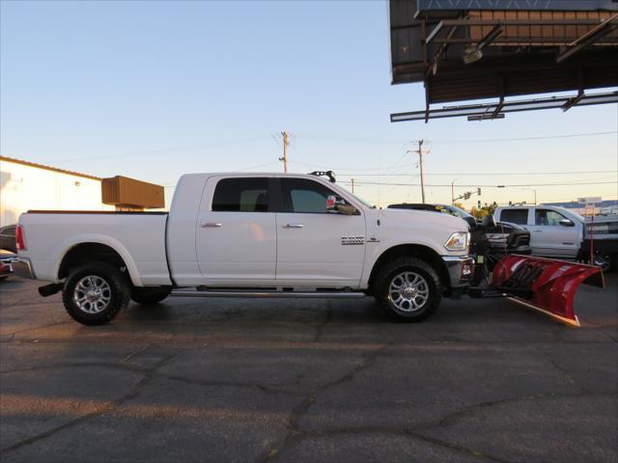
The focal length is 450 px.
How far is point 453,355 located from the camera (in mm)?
4914

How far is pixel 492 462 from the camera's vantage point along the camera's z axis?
2771 mm

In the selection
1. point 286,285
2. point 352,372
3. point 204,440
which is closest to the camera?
point 204,440

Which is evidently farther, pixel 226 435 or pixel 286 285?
pixel 286 285

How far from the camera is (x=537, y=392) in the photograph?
3.89 m

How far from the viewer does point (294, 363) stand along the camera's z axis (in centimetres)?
471

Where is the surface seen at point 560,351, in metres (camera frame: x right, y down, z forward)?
(2.81, 1.34, 5.02)

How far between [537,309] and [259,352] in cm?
459

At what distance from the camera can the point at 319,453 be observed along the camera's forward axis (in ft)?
9.53

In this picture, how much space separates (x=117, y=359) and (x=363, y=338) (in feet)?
9.44

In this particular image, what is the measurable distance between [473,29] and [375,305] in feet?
19.6

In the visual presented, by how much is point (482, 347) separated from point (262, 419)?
2.97m

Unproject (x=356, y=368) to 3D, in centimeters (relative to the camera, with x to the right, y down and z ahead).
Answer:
(48, 138, 450)

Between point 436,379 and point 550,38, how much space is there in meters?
7.96

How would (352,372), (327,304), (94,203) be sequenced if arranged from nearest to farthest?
(352,372), (327,304), (94,203)

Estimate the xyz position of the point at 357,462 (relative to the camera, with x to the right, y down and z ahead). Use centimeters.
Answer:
(30, 144, 280)

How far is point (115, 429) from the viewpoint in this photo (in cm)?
328

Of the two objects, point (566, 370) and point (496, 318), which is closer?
point (566, 370)

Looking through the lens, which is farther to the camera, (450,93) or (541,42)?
(450,93)

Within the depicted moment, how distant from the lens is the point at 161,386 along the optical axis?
4117 mm

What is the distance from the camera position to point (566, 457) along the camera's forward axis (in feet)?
9.27

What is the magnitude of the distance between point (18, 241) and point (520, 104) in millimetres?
11281

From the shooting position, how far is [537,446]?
117 inches
